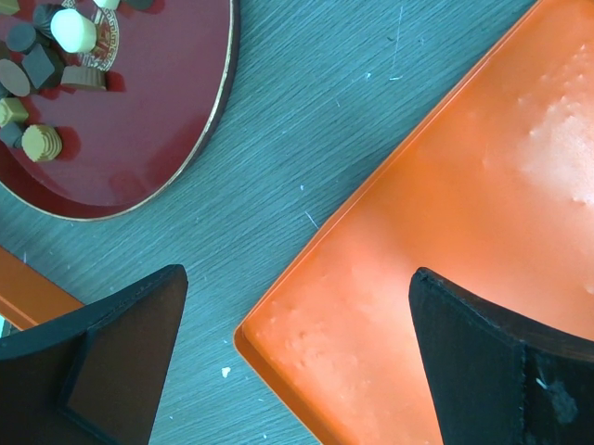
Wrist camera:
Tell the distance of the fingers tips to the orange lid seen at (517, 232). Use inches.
6.6 inches
